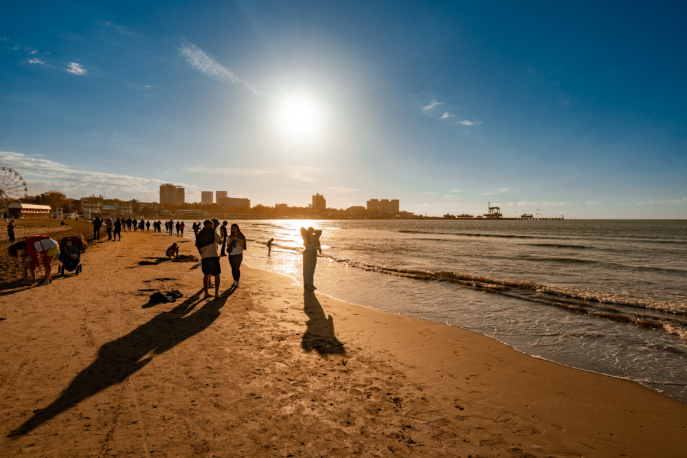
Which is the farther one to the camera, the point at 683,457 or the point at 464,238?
the point at 464,238

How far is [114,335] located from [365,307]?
5581 mm

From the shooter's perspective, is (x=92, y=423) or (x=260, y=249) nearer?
(x=92, y=423)

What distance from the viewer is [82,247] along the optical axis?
10164 mm

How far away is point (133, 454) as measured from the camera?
8.44 feet

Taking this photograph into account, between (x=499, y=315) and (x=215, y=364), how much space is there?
696 cm

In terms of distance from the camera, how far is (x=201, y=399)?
3.44 m

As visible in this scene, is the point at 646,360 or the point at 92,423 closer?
the point at 92,423

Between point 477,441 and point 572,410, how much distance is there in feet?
5.46

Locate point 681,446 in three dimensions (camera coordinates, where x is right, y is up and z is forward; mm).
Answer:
(3597, -2316, 3139)

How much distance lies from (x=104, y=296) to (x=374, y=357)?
7.25 meters

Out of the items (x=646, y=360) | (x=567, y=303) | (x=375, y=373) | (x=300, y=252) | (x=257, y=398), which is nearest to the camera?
(x=257, y=398)

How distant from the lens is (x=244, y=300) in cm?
816

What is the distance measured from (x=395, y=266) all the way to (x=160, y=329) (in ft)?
39.3

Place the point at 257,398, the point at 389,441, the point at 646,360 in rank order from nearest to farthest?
the point at 389,441 → the point at 257,398 → the point at 646,360

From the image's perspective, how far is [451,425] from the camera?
3219mm

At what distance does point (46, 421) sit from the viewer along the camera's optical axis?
2924mm

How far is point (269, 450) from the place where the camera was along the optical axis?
269 centimetres

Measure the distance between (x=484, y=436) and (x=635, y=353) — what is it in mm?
4870

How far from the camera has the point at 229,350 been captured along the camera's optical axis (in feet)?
16.0

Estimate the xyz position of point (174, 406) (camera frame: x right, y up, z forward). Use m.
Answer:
(-1.89, -1.98, 3.30)

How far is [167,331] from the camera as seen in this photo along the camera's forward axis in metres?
5.52

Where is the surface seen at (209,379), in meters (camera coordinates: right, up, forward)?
(-1.78, -1.99, 3.91)
